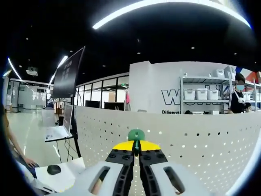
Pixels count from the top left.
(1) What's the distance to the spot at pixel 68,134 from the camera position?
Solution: 20.1 inches
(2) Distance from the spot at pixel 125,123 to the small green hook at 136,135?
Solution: 3.3 inches
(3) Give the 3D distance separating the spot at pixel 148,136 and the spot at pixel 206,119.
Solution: 5.0 inches
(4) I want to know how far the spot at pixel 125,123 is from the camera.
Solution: 7.9 inches
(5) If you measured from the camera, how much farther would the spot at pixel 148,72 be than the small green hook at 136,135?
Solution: 100.8 inches
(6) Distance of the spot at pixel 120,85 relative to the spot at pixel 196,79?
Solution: 122.4 inches
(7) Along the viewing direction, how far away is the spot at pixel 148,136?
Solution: 6.7 inches
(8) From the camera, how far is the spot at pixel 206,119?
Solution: 4.7 inches
